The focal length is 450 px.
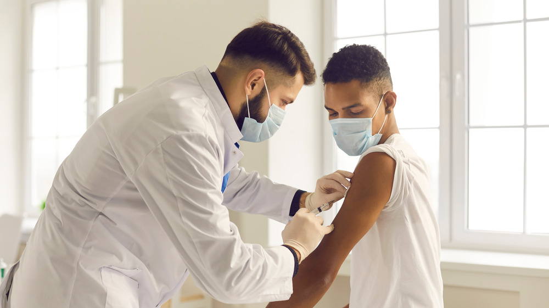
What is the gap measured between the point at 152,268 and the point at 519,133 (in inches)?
78.4

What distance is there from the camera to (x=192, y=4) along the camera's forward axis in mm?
2449

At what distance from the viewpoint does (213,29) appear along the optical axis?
2387mm

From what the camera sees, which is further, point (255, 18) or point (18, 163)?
point (18, 163)

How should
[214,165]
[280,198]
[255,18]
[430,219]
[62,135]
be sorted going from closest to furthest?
[214,165] → [430,219] → [280,198] → [255,18] → [62,135]

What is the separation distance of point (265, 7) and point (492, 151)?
1401 mm

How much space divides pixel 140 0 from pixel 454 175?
81.4 inches

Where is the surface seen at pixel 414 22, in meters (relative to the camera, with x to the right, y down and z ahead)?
(0.78, -0.73, 2.48)

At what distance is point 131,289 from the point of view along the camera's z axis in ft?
3.66

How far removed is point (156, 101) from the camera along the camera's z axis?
1.04 metres

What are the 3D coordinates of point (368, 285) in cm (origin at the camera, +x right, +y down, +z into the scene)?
(24, 34, 116)

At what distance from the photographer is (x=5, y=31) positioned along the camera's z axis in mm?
4008

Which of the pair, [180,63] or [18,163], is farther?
[18,163]

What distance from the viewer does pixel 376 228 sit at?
118cm

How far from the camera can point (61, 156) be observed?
157 inches

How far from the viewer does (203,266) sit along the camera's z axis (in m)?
0.97

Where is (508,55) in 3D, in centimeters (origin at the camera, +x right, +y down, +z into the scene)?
(122, -51, 232)

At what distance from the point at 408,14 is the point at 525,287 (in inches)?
59.5

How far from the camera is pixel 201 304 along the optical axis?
91.7 inches

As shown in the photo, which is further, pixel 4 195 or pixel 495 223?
pixel 4 195

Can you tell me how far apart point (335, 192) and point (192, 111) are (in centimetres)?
58

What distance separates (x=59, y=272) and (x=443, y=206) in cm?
197

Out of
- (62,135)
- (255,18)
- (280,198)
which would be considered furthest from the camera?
(62,135)
